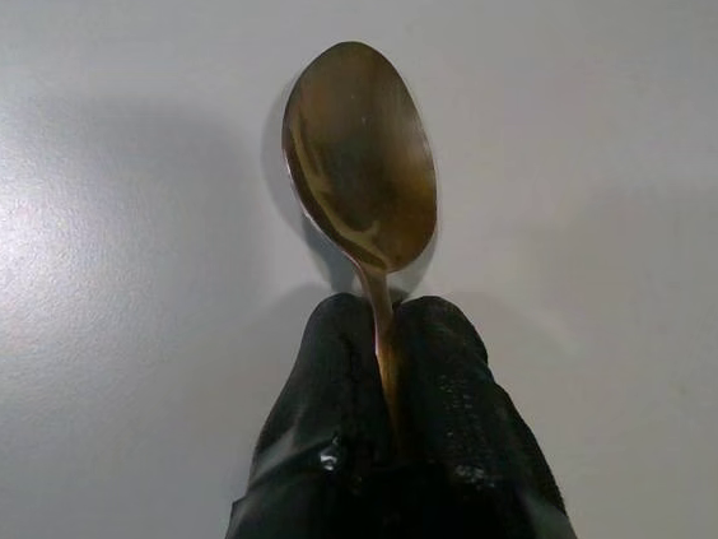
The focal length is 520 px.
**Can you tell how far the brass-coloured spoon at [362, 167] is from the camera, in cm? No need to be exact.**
10 centimeters

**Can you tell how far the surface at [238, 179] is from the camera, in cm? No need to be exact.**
11 centimeters

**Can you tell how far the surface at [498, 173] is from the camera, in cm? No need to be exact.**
12 centimeters

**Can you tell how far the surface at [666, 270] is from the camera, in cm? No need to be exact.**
13 centimeters

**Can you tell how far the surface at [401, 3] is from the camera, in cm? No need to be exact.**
12 centimeters

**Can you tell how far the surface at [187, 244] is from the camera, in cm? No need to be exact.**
10 centimeters

